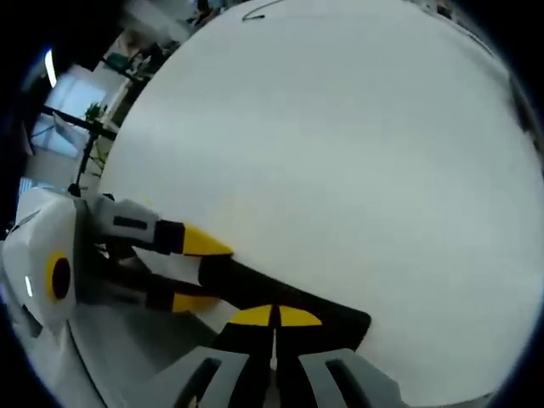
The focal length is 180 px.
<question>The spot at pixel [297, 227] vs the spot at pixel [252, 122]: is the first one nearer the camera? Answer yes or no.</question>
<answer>yes</answer>
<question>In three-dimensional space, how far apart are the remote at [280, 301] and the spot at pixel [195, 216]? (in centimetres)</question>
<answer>12.7 cm</answer>
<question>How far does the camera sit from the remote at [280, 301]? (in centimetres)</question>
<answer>12.8 cm</answer>
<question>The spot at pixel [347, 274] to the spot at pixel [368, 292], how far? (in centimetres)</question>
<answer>2.3 cm</answer>
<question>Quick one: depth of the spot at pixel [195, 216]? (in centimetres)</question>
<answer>18.6 cm</answer>
